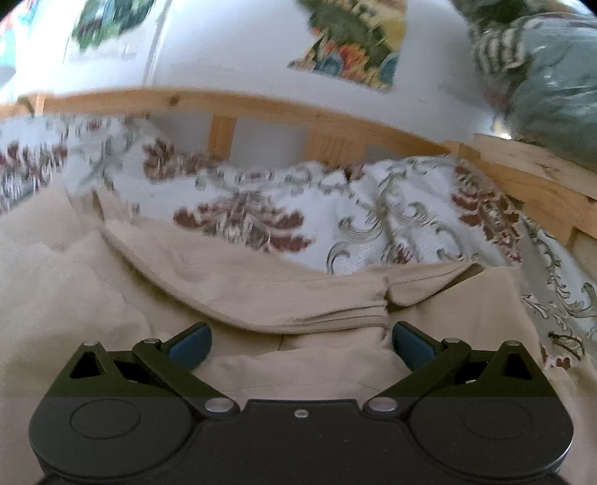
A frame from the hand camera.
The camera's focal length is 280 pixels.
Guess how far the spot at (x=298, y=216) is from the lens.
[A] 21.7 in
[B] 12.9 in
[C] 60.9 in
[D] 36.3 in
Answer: [B] 12.9 in
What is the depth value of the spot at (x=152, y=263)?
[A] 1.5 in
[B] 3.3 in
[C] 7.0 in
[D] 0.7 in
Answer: [C] 7.0 in
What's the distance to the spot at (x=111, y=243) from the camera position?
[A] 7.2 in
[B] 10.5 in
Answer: [A] 7.2 in
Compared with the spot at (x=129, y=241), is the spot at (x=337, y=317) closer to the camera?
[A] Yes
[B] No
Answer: [A] Yes
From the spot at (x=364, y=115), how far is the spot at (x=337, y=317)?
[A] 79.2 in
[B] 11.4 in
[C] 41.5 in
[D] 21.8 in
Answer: [D] 21.8 in
